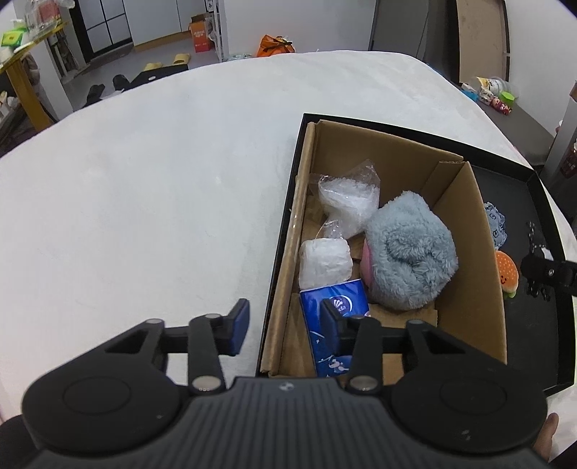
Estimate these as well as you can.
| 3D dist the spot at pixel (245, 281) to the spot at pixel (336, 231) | 9 cm |
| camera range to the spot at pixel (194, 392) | 6 cm |
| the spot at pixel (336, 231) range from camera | 23 cm |
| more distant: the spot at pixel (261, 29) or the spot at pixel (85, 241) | the spot at pixel (261, 29) |
